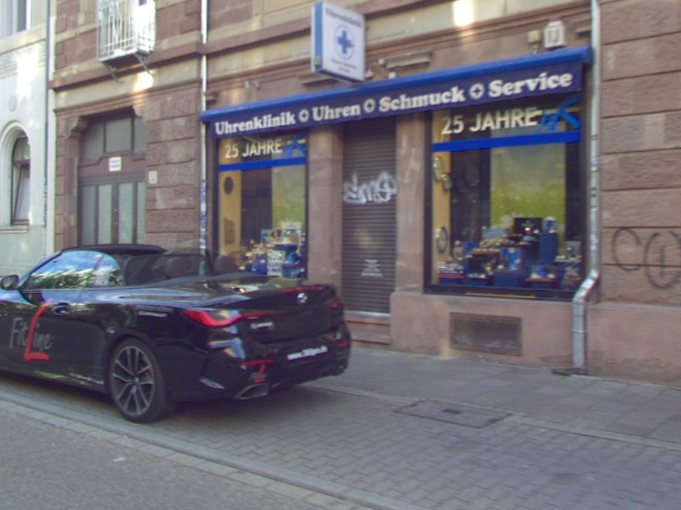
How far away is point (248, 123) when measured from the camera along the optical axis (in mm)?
10253

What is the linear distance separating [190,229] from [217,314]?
5.93 m

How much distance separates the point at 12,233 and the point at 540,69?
1112 cm

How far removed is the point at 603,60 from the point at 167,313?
4833 mm

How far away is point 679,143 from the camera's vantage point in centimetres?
689

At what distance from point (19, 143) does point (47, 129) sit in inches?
95.6

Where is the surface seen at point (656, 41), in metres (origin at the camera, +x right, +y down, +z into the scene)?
(2.92, -1.93, 6.97)

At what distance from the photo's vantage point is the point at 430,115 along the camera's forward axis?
8608 mm

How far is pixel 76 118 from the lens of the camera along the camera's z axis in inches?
510

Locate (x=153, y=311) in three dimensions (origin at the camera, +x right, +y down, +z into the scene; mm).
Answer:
(-1407, 416, 5479)

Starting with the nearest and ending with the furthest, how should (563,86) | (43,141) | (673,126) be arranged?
1. (673,126)
2. (563,86)
3. (43,141)

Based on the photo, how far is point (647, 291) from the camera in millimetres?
7111

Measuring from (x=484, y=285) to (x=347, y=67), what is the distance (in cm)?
299

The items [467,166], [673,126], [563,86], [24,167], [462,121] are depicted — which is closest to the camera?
[673,126]

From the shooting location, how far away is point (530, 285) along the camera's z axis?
838 centimetres

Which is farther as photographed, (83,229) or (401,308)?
(83,229)

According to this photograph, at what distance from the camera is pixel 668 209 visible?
22.8 ft

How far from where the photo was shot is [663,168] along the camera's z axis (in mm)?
7008

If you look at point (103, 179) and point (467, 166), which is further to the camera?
point (103, 179)

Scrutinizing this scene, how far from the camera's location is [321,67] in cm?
854

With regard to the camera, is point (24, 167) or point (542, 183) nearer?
point (542, 183)

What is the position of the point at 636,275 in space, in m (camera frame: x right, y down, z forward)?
(2.78, 0.19, 7.16)

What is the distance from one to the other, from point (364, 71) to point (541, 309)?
3542 millimetres
